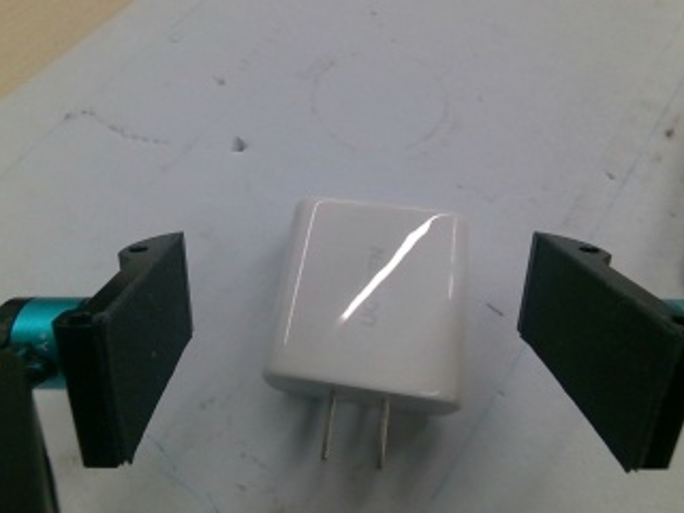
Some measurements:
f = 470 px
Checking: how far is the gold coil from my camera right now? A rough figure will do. I don't see the gold coil anywhere in the frame.
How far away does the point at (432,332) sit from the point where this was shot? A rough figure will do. About 0.11 m from the camera.
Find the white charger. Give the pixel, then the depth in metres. (370,306), 0.11 m
